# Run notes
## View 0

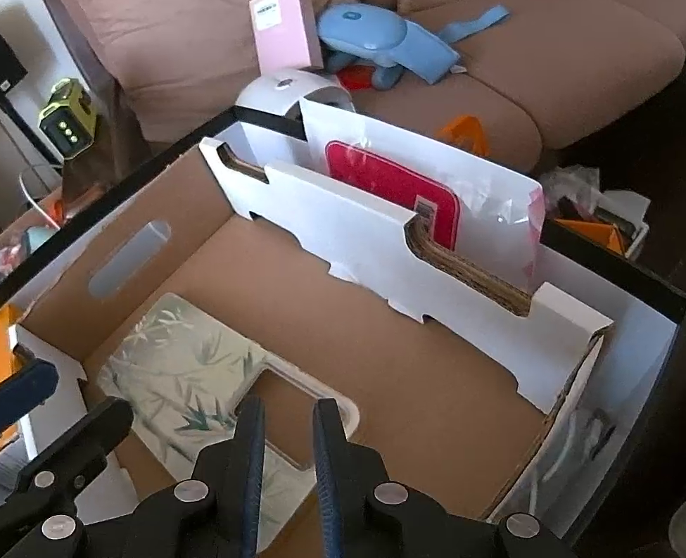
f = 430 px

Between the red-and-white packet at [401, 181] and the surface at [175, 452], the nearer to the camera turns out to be the surface at [175, 452].
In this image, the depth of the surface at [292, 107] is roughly 54.9 centimetres.
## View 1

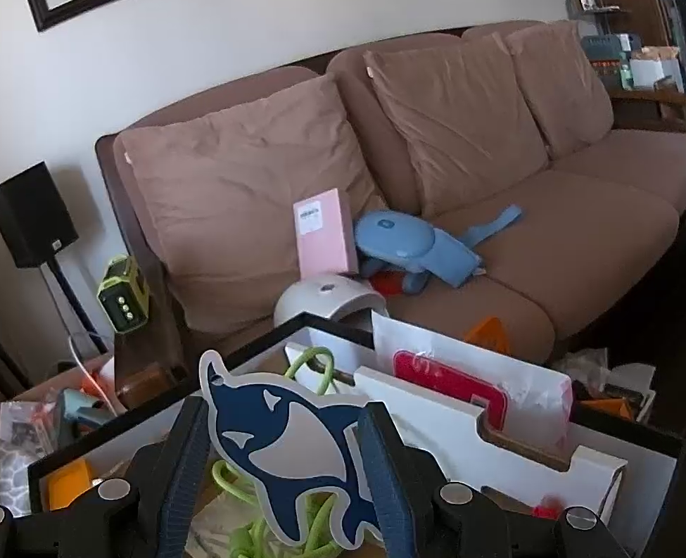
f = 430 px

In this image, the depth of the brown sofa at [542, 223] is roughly 92.1 centimetres.
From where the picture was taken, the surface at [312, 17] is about 118.9 centimetres away.
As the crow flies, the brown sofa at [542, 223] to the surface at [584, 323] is 26.7 centimetres.
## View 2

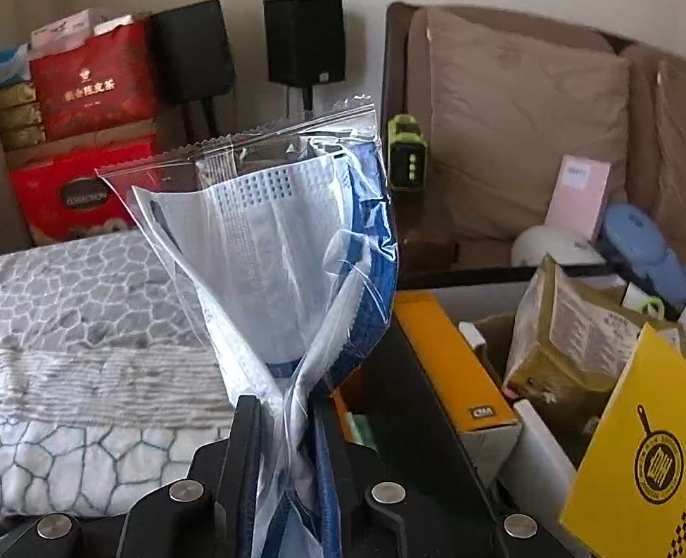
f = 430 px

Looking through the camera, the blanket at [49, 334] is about 34.3 centimetres away.
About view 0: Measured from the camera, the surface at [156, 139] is 73.5 centimetres away.
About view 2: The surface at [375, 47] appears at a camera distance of 106.4 centimetres.
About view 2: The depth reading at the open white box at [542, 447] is 19.2 centimetres.
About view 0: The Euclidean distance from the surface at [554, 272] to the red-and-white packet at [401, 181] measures 8.7 centimetres.
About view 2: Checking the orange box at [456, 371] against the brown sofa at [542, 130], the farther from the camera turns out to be the brown sofa.
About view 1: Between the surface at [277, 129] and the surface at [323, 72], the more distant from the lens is the surface at [323, 72].
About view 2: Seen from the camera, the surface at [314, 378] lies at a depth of 10.5 centimetres.
